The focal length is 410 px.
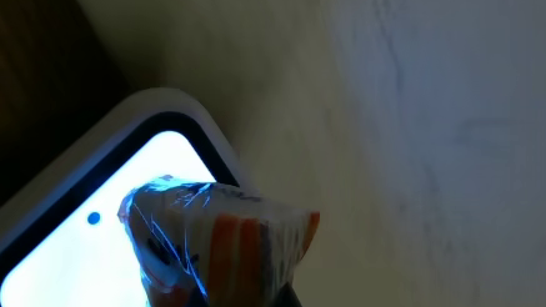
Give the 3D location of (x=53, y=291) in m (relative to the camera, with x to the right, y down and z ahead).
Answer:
(-0.066, 0.041, 0.114)

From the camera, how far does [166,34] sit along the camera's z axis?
189 millimetres

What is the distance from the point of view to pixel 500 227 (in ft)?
0.612

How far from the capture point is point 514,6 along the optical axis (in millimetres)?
135

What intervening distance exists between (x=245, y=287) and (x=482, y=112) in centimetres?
12.2

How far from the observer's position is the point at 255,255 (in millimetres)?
80

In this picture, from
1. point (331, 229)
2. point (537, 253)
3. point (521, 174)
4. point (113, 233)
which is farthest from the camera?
point (331, 229)

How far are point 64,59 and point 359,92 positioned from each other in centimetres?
14.1

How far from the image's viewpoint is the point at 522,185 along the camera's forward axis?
0.170 metres

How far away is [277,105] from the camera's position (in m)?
0.191

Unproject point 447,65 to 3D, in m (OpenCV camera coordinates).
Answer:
(0.062, -0.031, 0.152)

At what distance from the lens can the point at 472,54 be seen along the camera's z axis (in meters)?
0.147

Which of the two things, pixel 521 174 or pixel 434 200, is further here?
pixel 434 200

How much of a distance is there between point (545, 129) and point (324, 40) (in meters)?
0.086

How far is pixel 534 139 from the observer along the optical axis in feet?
0.517

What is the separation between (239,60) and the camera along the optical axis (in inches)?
7.24

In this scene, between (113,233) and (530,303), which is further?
(530,303)

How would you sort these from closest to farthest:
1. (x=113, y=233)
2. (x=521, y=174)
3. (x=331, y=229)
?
(x=113, y=233) < (x=521, y=174) < (x=331, y=229)

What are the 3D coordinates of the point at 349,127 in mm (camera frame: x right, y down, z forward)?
(33, -11, 183)

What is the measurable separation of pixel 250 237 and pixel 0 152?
142 mm

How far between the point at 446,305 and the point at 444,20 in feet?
0.524

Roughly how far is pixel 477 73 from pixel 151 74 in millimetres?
146
